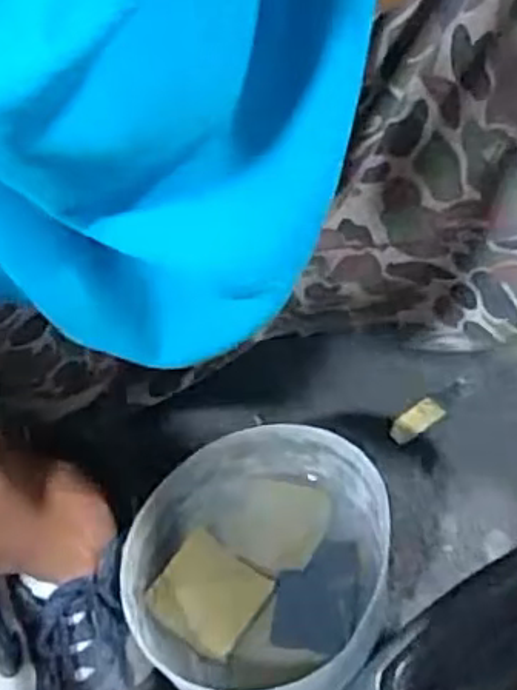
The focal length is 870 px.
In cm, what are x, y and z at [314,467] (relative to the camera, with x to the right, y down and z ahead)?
(3.7, 8.0, 58.1)

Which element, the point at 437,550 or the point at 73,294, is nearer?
the point at 73,294

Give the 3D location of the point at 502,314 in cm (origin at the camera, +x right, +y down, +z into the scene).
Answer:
(14.2, -1.8, 50.9)

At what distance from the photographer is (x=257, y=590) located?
56.3cm

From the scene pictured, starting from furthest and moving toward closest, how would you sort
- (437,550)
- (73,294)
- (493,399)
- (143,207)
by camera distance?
(493,399) > (437,550) > (73,294) > (143,207)

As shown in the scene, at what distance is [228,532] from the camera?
0.601 m

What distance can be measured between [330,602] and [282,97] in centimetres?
40.5

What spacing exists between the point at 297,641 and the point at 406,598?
0.301 ft

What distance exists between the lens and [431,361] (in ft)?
2.337

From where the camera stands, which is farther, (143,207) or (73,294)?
(73,294)

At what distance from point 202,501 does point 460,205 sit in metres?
0.279

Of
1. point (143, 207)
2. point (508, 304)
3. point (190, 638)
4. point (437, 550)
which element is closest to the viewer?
point (143, 207)

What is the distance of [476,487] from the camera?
657 mm

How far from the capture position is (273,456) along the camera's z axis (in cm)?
58.3

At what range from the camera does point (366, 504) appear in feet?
1.879

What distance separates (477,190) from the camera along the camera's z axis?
435 mm

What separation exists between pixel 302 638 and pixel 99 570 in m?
0.134

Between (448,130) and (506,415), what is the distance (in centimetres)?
33.6

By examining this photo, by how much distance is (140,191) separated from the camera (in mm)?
249

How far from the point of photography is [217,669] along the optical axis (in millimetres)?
554

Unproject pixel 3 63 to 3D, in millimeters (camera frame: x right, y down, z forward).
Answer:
(-49, -54, 163)

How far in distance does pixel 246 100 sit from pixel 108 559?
36.6 cm

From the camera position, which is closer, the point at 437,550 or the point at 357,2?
the point at 357,2
